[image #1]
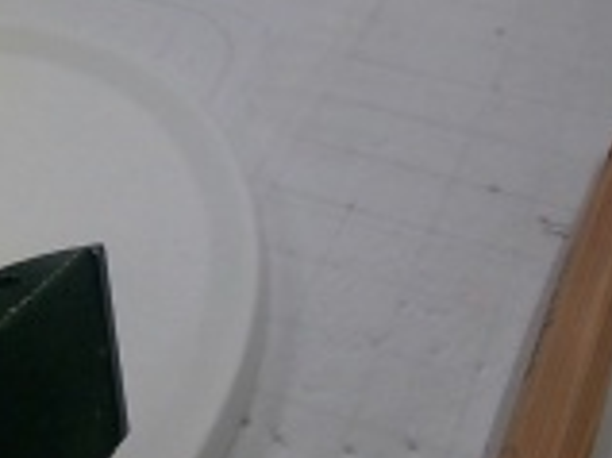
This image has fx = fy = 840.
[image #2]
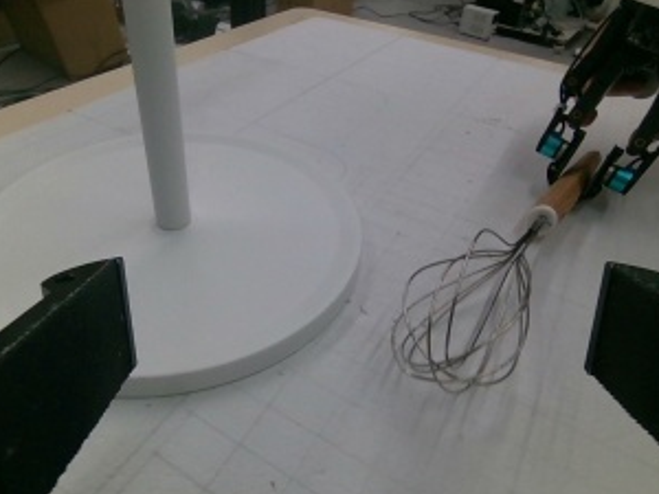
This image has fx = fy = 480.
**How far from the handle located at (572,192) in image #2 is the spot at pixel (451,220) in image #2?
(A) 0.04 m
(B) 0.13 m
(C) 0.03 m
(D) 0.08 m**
D

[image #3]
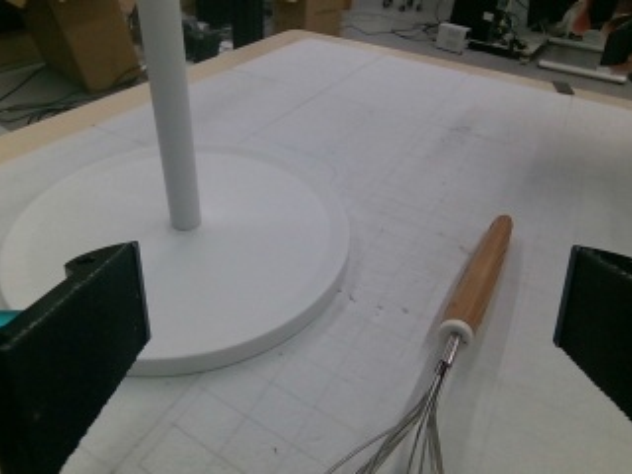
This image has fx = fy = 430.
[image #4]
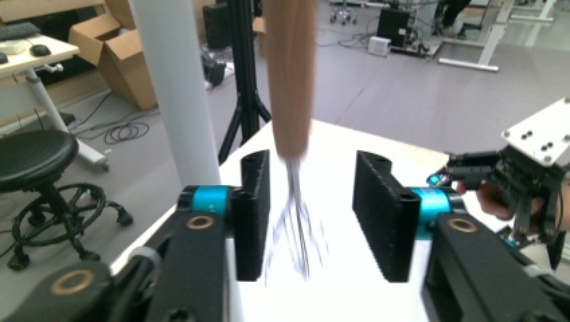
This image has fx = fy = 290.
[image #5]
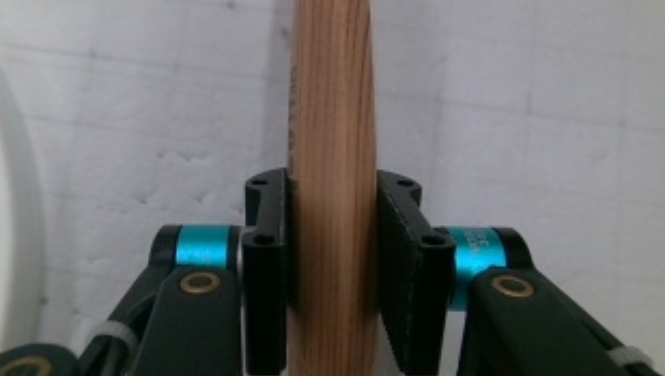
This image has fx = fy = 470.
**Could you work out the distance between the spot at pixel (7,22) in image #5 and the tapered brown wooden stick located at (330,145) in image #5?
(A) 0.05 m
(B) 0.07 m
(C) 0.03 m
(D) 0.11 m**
D

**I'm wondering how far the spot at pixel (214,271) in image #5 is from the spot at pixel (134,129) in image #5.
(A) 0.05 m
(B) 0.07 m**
B

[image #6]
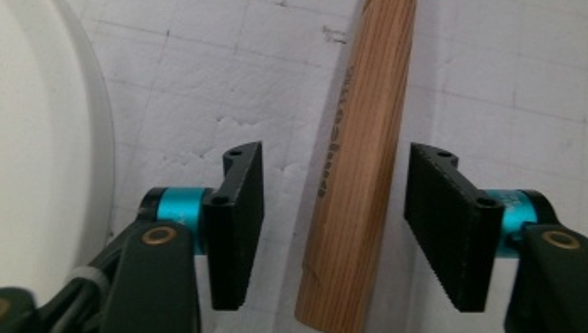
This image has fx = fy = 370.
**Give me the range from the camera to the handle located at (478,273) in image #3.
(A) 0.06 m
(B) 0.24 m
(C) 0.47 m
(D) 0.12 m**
B

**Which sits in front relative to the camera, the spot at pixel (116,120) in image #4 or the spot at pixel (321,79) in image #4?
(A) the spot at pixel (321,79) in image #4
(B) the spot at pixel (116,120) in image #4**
B

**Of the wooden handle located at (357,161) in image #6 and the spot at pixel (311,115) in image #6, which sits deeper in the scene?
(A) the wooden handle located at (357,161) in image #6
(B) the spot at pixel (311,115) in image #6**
B

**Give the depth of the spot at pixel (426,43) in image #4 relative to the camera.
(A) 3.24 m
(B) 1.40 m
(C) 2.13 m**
A

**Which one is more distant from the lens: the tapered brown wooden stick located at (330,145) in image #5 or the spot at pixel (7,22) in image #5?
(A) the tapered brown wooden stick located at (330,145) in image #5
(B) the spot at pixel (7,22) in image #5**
B

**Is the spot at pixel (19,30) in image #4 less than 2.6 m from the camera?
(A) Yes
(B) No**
A

